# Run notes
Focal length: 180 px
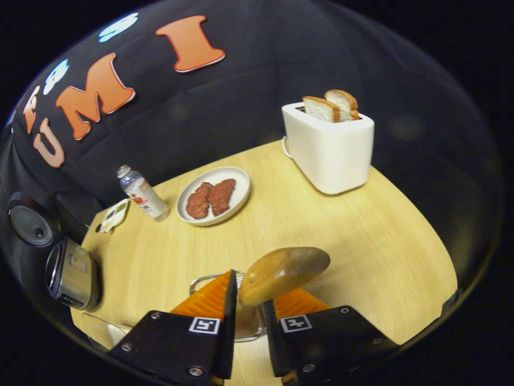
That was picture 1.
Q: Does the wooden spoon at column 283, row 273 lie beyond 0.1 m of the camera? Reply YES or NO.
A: NO
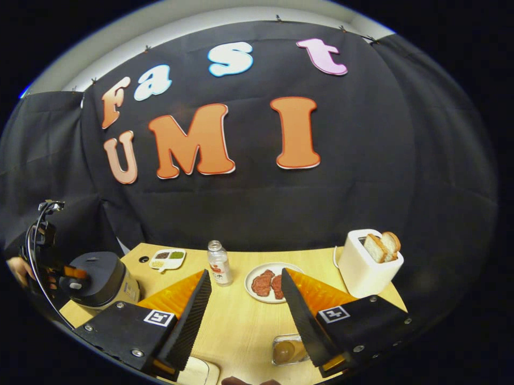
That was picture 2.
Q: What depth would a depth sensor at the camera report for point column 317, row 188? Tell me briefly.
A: Roughly 0.641 m from the viewpoint.
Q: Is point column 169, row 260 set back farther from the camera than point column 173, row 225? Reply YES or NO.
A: NO
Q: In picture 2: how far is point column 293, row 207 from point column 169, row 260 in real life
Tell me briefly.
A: Looks like 0.590 m.
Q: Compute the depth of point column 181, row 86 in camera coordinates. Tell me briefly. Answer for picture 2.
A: 0.553 m or so.
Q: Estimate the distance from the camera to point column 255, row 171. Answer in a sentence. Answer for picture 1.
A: I'd estimate 0.471 m.
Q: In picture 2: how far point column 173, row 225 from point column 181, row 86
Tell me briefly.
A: Straight line: 0.750 m.
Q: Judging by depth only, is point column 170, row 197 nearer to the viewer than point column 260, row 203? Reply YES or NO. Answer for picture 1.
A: NO
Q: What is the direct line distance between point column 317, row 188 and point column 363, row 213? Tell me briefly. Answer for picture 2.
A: About 0.273 m.
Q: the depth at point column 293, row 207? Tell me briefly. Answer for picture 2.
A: Close to 0.674 m.
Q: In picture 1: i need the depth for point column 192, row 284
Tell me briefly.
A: About 0.254 m from the camera.
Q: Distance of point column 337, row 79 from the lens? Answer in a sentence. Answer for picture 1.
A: It's 0.453 m away.
